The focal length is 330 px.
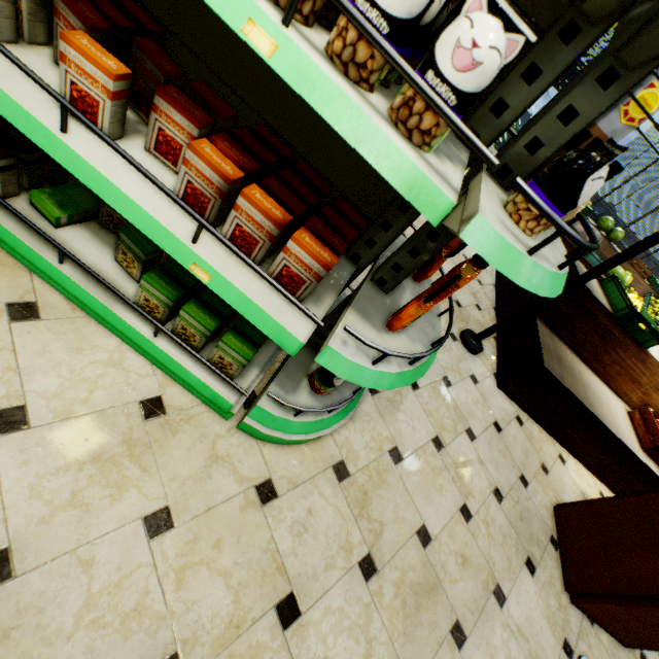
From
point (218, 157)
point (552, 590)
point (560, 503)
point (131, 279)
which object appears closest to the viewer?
point (218, 157)

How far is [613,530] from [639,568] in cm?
26

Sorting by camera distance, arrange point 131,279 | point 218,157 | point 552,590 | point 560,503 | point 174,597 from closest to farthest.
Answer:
point 218,157, point 174,597, point 131,279, point 552,590, point 560,503

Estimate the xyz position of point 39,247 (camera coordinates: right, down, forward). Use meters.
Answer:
(-1.17, -0.33, 1.33)

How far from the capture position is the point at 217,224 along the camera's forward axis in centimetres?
109

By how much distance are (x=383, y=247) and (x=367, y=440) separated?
3.83ft

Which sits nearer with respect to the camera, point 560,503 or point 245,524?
point 245,524

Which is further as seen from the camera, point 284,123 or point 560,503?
point 560,503

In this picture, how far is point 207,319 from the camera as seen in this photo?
1352 mm

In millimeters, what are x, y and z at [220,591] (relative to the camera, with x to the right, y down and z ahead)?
(-402, 971, 1221)

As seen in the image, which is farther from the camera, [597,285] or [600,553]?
[597,285]

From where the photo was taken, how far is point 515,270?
79 cm

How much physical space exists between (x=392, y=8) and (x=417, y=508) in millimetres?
2139

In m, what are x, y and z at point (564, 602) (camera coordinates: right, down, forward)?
(1.59, 1.84, 2.22)

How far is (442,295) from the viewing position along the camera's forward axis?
1229 mm

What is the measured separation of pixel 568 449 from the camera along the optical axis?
334 centimetres

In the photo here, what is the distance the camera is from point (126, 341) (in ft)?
4.79

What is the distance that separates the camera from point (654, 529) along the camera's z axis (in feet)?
6.98

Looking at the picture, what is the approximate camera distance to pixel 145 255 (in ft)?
4.45

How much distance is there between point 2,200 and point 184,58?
2.86 feet

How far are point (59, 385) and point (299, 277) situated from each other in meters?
1.03

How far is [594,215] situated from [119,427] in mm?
11740

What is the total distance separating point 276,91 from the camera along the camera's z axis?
1.20m
